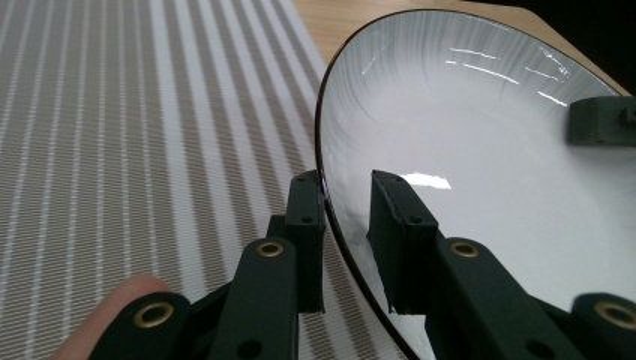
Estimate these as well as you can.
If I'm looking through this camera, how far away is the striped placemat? 22.3 centimeters
